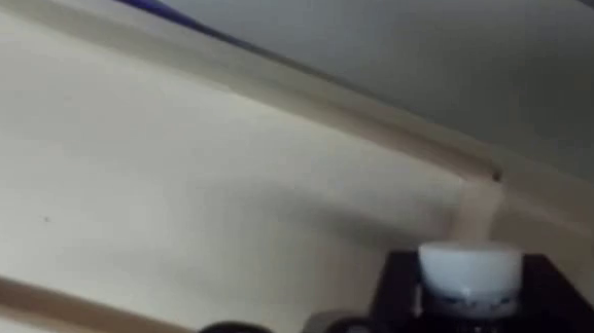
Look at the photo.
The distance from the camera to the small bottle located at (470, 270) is 0.15 m.
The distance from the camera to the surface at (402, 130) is 0.24 m.
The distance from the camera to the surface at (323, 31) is 0.24 m.
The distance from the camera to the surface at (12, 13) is 0.22 m.
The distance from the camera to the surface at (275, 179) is 0.23 m.
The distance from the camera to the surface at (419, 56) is 0.24 m.
